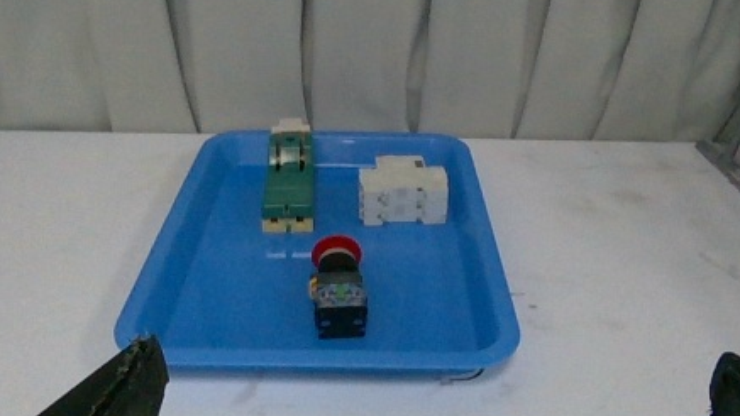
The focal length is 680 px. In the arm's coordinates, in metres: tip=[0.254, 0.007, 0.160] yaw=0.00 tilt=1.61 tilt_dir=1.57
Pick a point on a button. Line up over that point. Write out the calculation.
Button: at (341, 290)
Going straight down, the gripper lands: below the picture
Gap right in the picture ≈ -0.019 m
Gap up in the picture ≈ 0.315 m
Picture right, in the arm's axes = (cos(yaw), sin(yaw)) = (cos(0.00), sin(0.00)) = (1.000, 0.000)
Picture up, in the arm's axes = (-sin(yaw), cos(yaw)) = (0.000, 1.000)
Move = gap right × picture right + gap up × picture up = -0.019 × (1.000, 0.000) + 0.315 × (0.000, 1.000) = (-0.019, 0.315) m
Target = tip + move = (0.254, 0.007) + (-0.019, 0.315) = (0.235, 0.322) m
Length of the move = √((-0.019)² + 0.315²) = 0.316 m
Lined up before moving (within 0.02 m)? 0.316 ≥ 0.02, so no
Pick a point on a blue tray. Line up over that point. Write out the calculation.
Blue tray: at (197, 298)
Going straight down, the gripper lands: below the picture
Gap right in the picture ≈ -0.129 m
Gap up in the picture ≈ 0.342 m
Picture right, in the arm's axes = (cos(yaw), sin(yaw)) = (cos(0.00), sin(0.00)) = (1.000, 0.000)
Picture up, in the arm's axes = (-sin(yaw), cos(yaw)) = (0.000, 1.000)
Move = gap right × picture right + gap up × picture up = -0.129 × (1.000, 0.000) + 0.342 × (0.000, 1.000) = (-0.129, 0.342) m
Target = tip + move = (0.254, 0.007) + (-0.129, 0.342) = (0.125, 0.349) m
Length of the move = √((-0.129)² + 0.342²) = 0.366 m
Lined up before moving (within 0.02 m)? 0.366 ≥ 0.02, so no
